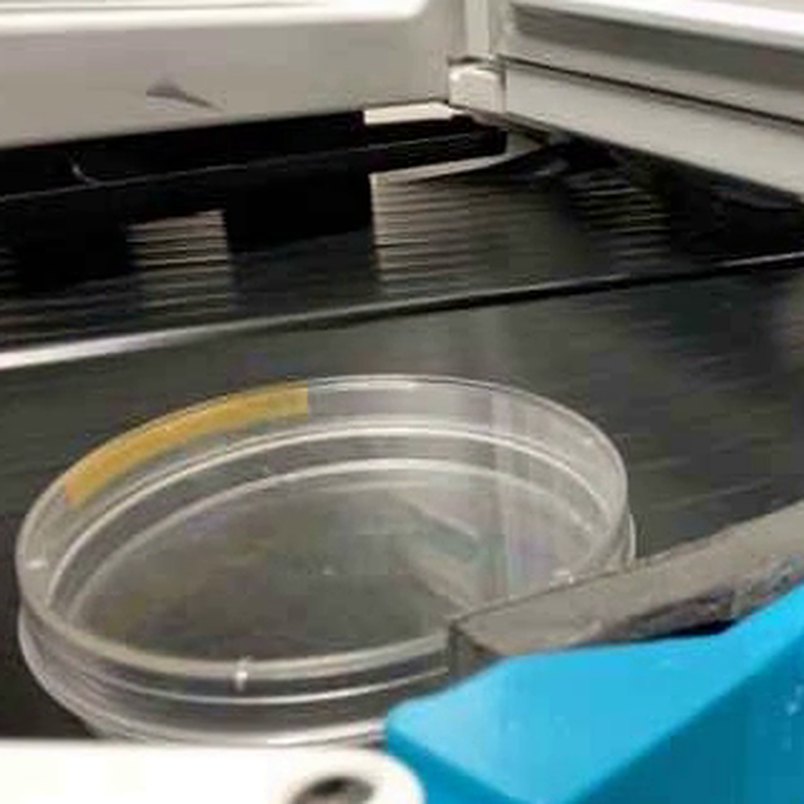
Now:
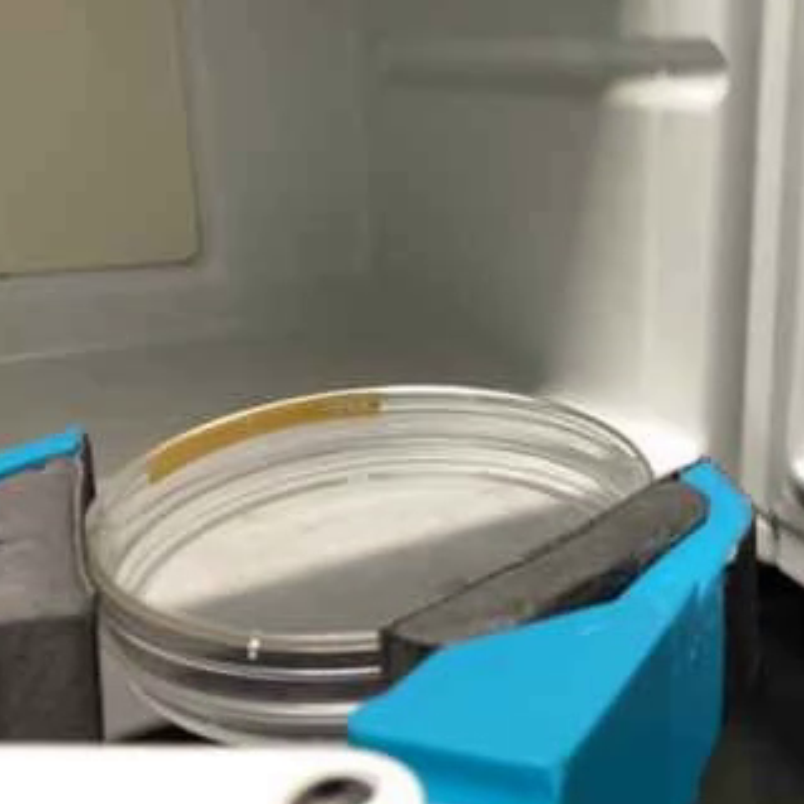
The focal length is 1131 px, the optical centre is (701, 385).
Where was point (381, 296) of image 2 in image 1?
out of view
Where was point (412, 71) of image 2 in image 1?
out of view
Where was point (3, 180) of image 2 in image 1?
out of view
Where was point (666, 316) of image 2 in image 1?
out of view
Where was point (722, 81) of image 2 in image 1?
out of view
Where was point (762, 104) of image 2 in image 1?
out of view
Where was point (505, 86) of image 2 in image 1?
out of view
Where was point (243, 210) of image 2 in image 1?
out of view
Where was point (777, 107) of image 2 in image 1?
out of view
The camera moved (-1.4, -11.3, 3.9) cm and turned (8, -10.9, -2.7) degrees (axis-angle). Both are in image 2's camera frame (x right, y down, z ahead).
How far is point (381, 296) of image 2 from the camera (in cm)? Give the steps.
Match in image 1: out of view, so can't triangulate
Depth by eye ≈ 59.9 cm
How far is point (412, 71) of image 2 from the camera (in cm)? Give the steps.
Match in image 1: out of view, so can't triangulate
Depth by eye ≈ 55.8 cm
